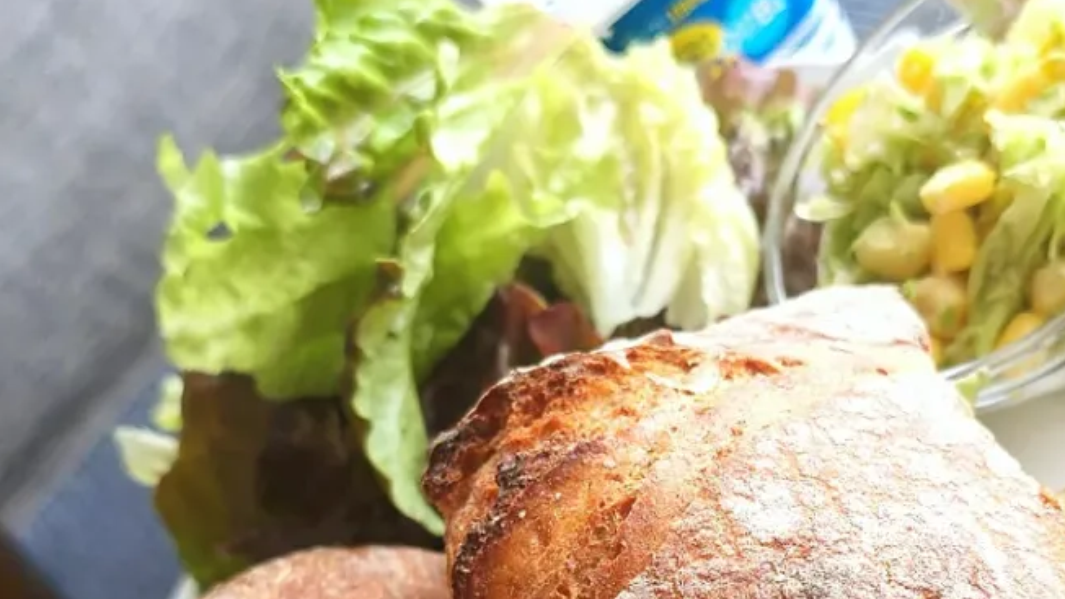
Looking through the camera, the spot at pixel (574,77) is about 41.3 cm away.
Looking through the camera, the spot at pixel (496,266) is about 40.1 cm away.
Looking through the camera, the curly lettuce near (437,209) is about 39.0 cm away.
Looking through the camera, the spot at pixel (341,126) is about 39.5 cm away.
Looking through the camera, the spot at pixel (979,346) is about 38.2 cm away.
